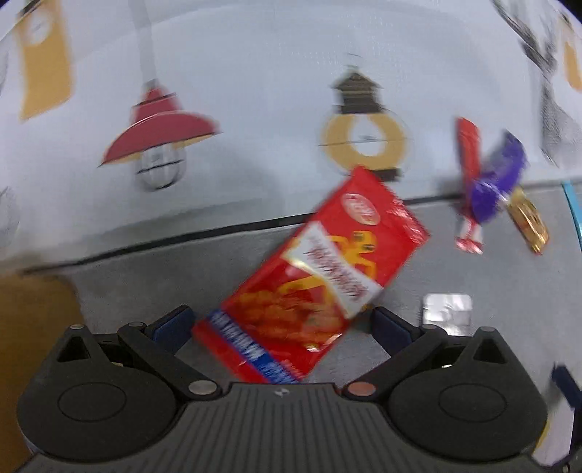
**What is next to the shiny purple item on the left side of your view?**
The purple item is on the right, not the left.

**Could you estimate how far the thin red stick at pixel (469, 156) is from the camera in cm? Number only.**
15.8

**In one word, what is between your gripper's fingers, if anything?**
Packet

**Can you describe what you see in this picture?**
My black gripper fingers are on either side of a shiny red packet over a grey surface, with small colourful wrapped items to the right and a white surface printed with lamp-like shapes behind.

